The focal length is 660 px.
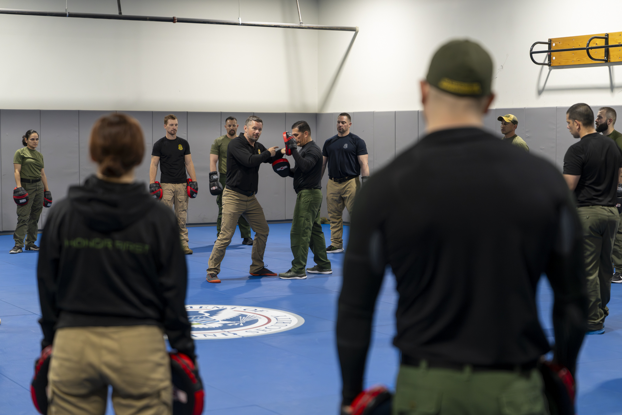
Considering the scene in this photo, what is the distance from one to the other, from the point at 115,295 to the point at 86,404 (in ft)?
1.39

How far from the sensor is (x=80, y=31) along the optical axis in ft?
47.7

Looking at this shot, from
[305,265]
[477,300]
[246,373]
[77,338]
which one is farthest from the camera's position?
[305,265]

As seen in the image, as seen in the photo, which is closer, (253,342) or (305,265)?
(253,342)

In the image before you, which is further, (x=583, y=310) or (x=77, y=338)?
(x=77, y=338)

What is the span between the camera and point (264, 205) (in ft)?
54.7

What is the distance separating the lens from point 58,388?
8.09 ft

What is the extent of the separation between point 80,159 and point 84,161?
9 centimetres

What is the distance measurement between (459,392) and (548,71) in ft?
37.1

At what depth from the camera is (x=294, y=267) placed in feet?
30.5

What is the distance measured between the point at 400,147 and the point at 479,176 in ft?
44.5

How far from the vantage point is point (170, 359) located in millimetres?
2553

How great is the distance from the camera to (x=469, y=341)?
5.69 feet

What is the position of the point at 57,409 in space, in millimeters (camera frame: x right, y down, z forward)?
(-947, 757, 2473)

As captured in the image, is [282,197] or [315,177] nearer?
[315,177]

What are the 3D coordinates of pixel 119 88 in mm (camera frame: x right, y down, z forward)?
(-4346, -2708, 14984)

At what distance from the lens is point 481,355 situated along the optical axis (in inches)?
67.9

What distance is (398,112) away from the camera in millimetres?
15070

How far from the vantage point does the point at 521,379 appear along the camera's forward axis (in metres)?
1.75

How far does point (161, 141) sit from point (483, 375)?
10.1m

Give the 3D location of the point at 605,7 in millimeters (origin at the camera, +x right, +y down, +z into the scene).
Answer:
(4852, -3293, 10883)

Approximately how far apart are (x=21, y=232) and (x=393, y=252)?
36.9 ft

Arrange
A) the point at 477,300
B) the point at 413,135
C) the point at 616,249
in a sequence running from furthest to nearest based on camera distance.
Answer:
the point at 413,135 > the point at 616,249 > the point at 477,300
